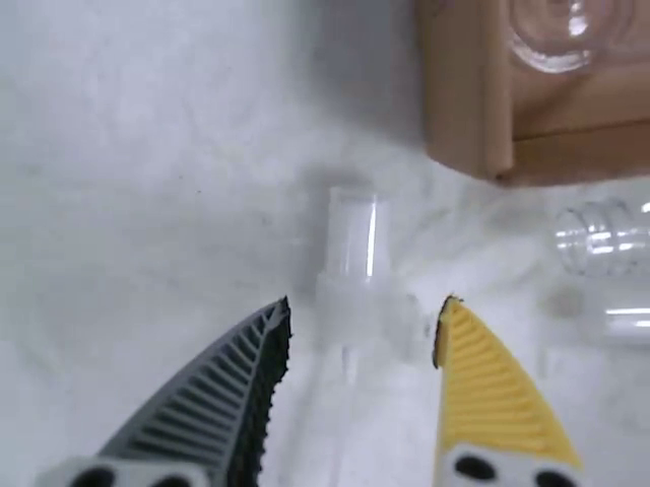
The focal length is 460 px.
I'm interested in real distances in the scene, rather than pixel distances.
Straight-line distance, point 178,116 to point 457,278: 0.10 m.
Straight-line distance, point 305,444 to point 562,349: 0.09 m.
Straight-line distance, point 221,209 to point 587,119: 0.11 m.
